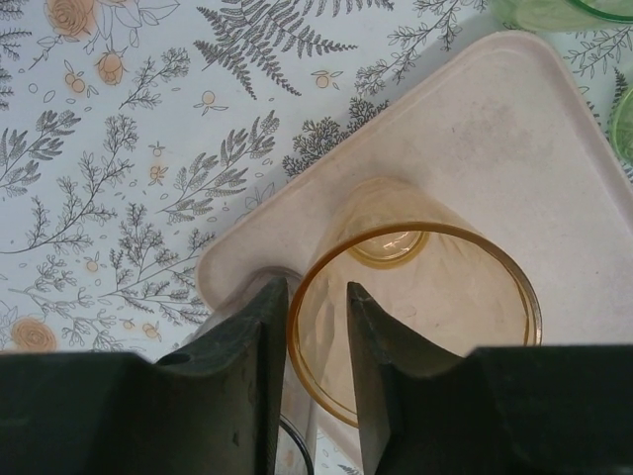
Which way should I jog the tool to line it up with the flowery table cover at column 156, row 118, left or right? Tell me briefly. Left, as far as I can tell.
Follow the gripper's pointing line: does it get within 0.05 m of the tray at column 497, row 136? No.
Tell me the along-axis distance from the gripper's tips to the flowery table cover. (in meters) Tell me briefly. Roughly 0.141 m ahead of the tips.
